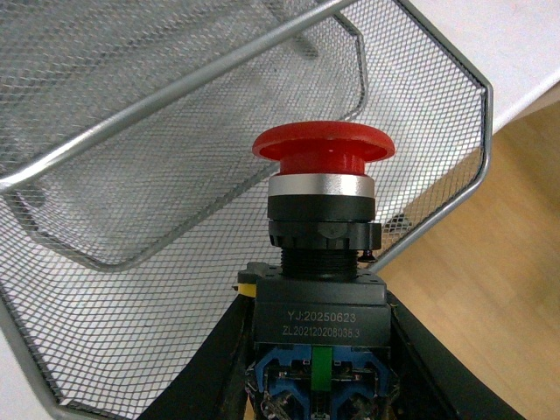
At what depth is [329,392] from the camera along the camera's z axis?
0.263 feet

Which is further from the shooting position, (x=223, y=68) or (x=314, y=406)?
(x=223, y=68)

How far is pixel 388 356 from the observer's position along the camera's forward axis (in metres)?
0.082

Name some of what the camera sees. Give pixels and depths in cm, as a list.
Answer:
- button (320, 155): 8.5 cm

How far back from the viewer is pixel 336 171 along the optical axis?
8.4 cm

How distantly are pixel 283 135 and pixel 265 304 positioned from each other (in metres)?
0.040

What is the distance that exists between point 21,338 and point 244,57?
0.127m

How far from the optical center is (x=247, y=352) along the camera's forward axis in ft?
0.261

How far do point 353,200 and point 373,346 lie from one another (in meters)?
0.034

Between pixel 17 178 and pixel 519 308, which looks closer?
pixel 17 178

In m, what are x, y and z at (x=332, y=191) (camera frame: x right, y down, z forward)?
(0.013, -0.006, 0.083)

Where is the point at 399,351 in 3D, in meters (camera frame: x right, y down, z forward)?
(0.027, 0.031, 0.078)

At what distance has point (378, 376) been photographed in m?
0.081

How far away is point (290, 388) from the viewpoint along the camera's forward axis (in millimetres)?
81

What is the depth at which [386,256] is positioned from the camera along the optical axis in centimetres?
15.2

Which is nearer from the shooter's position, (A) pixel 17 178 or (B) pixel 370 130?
(B) pixel 370 130

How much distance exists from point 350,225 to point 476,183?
0.123 metres

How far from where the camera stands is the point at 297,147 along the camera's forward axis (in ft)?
0.280
